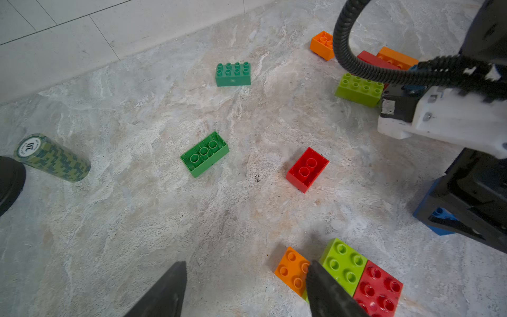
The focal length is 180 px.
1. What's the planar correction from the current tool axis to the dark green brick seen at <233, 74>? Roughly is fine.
2 cm left and 8 cm up to line up with the dark green brick seen at <233, 74>.
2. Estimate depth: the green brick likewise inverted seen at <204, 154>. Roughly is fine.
It's 26 cm away.
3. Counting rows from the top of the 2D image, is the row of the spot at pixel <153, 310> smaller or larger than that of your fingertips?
The row number is larger for the spot at pixel <153, 310>.
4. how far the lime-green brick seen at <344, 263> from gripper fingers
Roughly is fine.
The fingertips are 12 cm from the lime-green brick seen at <344, 263>.
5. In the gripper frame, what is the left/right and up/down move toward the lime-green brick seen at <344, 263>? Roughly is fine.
To line the gripper up with the lime-green brick seen at <344, 263> in its own frame, it should move 9 cm right and 6 cm down.
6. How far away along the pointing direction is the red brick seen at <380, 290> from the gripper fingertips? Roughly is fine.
It's 3 cm.
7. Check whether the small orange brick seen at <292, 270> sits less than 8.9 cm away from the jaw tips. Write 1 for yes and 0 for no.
0
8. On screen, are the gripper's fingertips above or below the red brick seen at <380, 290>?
The gripper's fingertips appear above the red brick seen at <380, 290> in the camera image.
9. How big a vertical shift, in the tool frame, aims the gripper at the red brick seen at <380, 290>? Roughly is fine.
Move 7 cm down.
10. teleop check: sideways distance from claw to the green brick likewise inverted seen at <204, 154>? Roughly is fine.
Looks like 6 cm left.
